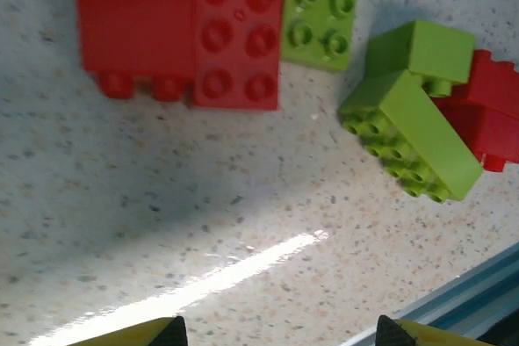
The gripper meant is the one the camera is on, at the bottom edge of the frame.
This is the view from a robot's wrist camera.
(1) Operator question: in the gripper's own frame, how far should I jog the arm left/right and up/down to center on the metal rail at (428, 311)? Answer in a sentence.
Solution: The alignment correction needed for the metal rail at (428, 311) in the gripper's frame is 9.4 centimetres to the right and 8.3 centimetres down.
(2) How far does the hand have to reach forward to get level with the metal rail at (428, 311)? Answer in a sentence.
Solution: The forward distance from the fingertips along the tool axis to the metal rail at (428, 311) is 9.9 centimetres.
